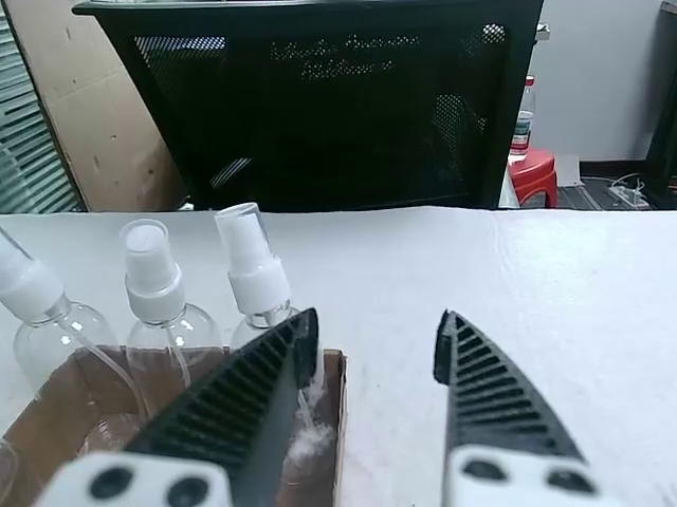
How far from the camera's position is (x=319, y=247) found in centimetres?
43.0

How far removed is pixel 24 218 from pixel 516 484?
581 millimetres

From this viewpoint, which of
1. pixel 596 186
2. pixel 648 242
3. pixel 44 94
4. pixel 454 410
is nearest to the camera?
pixel 454 410

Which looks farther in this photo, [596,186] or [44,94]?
[596,186]

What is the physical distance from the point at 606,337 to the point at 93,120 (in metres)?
1.05

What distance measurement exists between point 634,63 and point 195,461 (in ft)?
6.57

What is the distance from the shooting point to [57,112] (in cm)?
94.6

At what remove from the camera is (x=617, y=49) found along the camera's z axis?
5.368 ft

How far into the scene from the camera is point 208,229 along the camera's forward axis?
1.543ft

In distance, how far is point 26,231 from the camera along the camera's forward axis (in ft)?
1.62

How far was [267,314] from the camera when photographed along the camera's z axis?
0.655 feet

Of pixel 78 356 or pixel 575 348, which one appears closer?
pixel 78 356

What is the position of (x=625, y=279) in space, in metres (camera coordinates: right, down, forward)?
(0.219, 0.023, 0.361)

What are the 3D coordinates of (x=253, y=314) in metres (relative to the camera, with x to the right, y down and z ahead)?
(-0.033, 0.027, 0.200)

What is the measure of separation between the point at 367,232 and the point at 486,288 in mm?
123

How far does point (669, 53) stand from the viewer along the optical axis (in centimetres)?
161.1

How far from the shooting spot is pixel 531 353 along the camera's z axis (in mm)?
310

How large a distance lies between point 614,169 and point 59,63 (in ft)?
5.89

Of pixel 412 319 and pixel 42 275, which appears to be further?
pixel 412 319

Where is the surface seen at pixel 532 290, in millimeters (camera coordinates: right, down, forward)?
(149, 31, 358)

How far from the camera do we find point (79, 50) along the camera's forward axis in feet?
3.22

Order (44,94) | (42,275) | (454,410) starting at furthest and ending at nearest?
1. (44,94)
2. (42,275)
3. (454,410)

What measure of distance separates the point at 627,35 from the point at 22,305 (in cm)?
195.0
